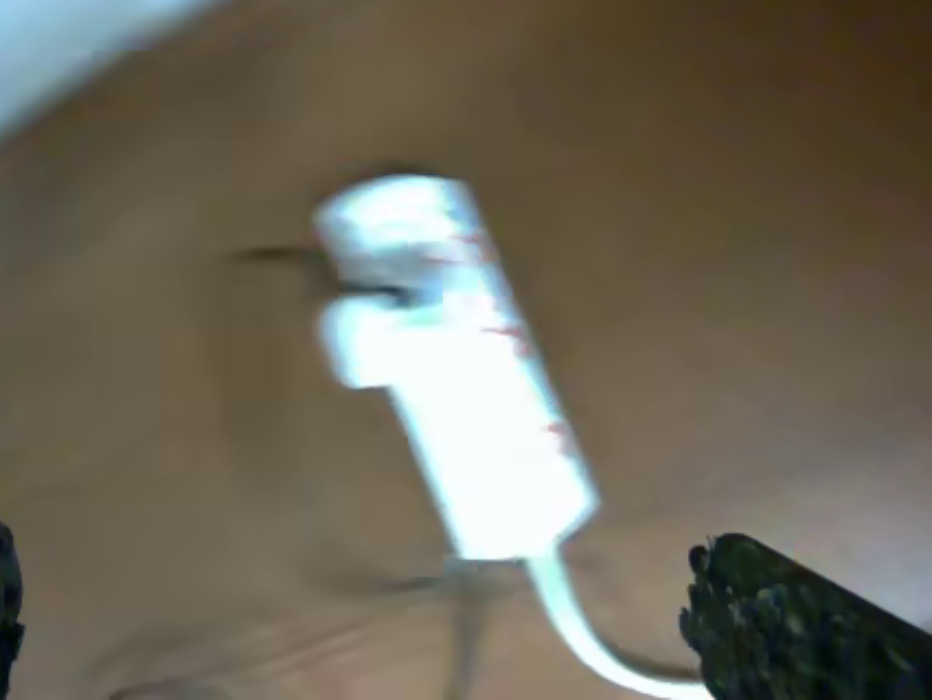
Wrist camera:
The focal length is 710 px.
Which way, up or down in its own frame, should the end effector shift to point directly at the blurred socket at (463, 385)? Down.
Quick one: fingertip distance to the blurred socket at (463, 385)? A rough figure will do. 0.28 m.
